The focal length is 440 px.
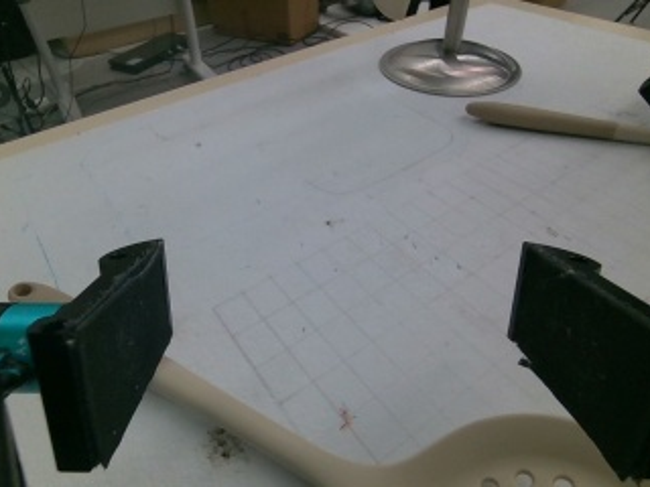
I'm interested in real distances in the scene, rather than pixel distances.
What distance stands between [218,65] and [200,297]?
2064mm

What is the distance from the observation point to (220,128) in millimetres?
399

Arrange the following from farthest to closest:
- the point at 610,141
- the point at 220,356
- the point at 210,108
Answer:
1. the point at 210,108
2. the point at 610,141
3. the point at 220,356

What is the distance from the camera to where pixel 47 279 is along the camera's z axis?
0.267m

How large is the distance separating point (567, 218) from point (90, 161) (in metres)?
0.373

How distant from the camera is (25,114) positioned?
4.595 feet

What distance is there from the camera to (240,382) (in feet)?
0.714

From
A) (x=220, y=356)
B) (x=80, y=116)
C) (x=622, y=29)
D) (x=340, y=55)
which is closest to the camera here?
(x=220, y=356)

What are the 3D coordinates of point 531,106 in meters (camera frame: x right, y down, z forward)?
(0.191, -0.128, 0.422)

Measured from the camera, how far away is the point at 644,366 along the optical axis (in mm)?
66

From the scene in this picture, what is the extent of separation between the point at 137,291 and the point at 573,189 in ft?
1.087

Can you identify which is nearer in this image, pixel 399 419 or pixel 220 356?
pixel 399 419

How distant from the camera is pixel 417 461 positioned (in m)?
0.181

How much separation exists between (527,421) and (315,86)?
1.242 ft

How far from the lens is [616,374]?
7.2cm

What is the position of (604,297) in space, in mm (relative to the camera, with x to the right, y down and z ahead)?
(45, 9, 75)

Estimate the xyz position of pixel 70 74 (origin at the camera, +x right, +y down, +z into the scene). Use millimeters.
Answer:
(-1240, -825, 2053)

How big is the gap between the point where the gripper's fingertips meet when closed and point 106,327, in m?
0.059

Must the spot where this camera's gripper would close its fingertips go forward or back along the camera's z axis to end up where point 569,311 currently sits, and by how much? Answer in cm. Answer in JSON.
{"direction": "back", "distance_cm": 3.0}

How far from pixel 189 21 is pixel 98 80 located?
561 millimetres

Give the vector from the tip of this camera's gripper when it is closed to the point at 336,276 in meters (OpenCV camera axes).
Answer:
(0.004, 0.013, 0.155)

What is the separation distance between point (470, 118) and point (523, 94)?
7.8 cm

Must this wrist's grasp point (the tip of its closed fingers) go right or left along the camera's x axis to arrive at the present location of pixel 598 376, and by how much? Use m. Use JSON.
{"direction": "right", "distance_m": 0.043}

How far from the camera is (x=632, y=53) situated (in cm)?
51.1

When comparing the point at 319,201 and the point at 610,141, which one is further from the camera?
the point at 610,141

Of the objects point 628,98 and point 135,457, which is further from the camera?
point 628,98

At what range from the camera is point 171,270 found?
10.71 inches
